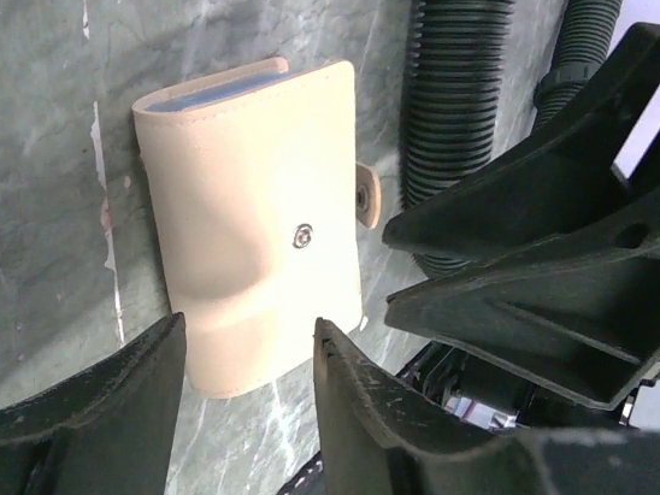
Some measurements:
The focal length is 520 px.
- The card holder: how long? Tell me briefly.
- End to end, the card holder spans about 10.8 cm.
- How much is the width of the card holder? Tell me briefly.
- In reality, the card holder is 6.8 cm wide.
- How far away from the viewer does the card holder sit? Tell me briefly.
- The distance from the camera to the card holder is 14.6 cm.
